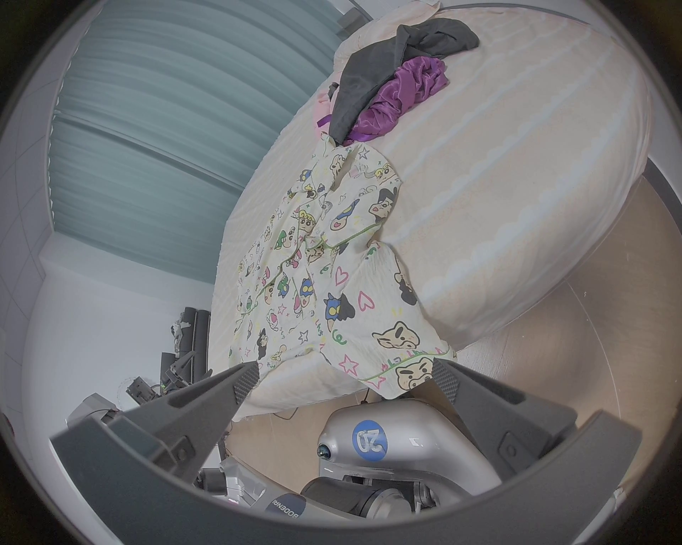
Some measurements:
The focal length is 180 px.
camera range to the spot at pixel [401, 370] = 0.185 meters.
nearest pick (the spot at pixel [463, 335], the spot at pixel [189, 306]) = The spot at pixel [463, 335].
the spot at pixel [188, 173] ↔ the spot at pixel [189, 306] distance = 1.721 meters.
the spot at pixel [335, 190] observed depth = 0.336 meters.
